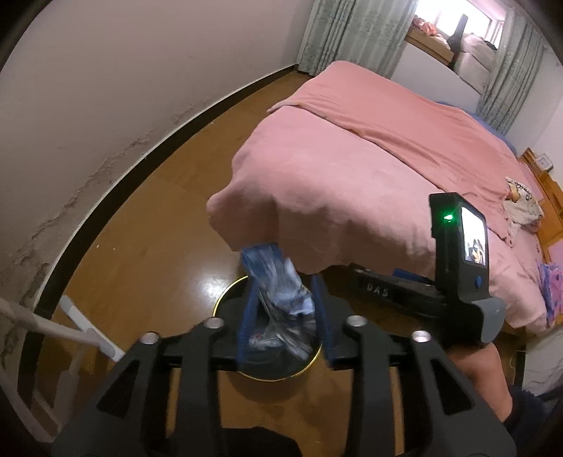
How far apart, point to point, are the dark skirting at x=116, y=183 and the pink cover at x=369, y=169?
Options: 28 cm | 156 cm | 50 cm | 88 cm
88 cm
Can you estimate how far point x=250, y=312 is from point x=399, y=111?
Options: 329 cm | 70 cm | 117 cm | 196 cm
117 cm
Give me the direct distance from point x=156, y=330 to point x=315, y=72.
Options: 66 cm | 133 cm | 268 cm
268 cm
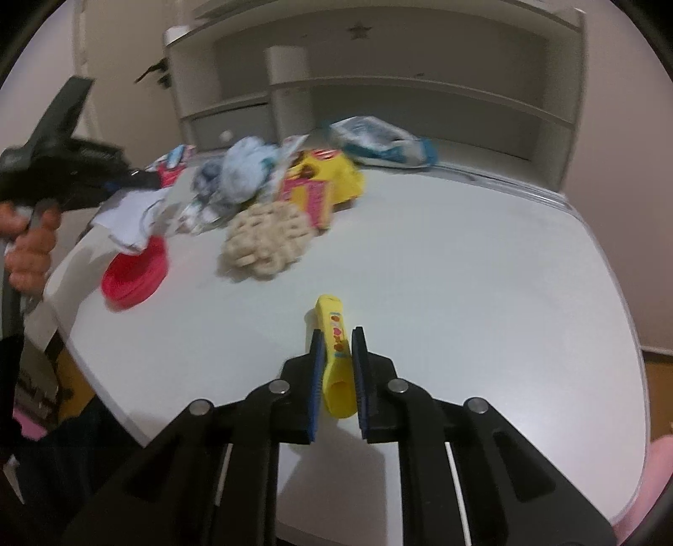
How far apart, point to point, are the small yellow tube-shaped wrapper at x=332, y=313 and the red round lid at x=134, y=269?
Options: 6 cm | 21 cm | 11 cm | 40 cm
21 cm
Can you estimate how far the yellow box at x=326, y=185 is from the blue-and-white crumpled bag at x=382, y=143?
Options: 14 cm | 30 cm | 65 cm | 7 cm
14 cm
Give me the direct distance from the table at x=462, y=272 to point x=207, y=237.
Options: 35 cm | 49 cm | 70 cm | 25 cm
25 cm
